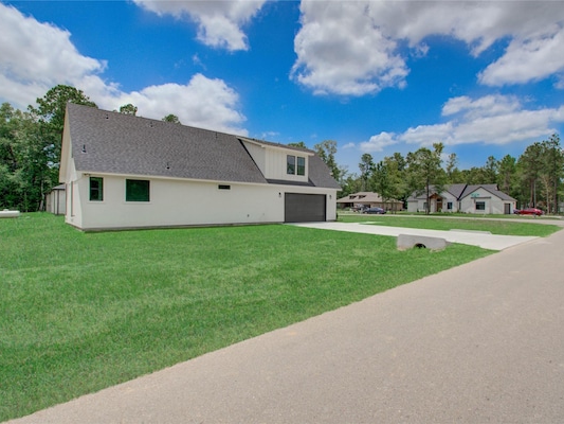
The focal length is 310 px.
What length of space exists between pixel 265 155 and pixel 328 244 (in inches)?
418

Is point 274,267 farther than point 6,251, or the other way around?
point 6,251

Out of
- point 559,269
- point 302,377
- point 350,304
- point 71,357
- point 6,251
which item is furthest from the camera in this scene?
point 6,251

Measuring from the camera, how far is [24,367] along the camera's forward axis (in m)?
3.05

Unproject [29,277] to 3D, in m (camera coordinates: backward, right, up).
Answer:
(-6.07, -4.84, -1.25)

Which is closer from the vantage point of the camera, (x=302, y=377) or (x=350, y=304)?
(x=302, y=377)

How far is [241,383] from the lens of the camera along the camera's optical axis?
2631 mm

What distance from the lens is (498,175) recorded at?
63.6 metres

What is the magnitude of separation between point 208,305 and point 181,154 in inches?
545

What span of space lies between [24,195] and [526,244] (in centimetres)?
4183

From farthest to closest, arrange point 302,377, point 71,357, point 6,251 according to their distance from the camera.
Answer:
point 6,251, point 71,357, point 302,377

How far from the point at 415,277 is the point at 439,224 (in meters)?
17.9

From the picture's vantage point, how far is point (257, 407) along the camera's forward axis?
7.57 ft

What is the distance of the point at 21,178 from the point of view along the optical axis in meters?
31.5

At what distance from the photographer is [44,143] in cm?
3245

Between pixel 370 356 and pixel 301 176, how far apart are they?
18925 mm

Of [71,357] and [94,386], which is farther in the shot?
[71,357]

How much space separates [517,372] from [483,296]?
264 centimetres

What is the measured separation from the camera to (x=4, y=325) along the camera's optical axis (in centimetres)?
397

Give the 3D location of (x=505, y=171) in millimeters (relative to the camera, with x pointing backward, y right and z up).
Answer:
(-61773, 45434, 8257)

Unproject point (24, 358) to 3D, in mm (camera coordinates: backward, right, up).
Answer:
(-3199, -2591, -1481)

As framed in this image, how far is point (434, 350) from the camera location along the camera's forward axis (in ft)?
10.3

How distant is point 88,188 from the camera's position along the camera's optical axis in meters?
13.4
